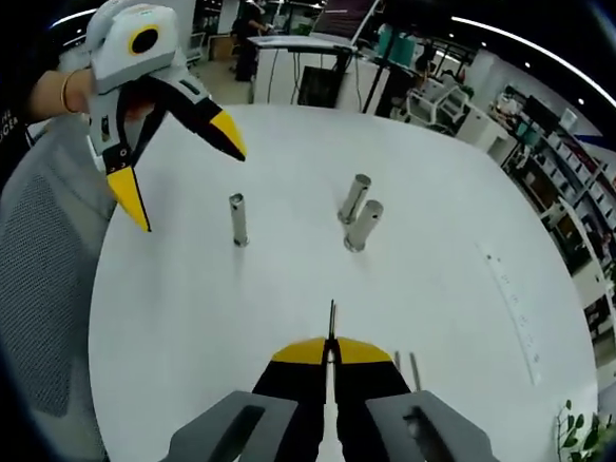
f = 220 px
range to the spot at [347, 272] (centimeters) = 23.8
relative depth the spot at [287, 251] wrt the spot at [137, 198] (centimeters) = 12.7
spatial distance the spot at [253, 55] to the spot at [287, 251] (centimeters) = 345.7
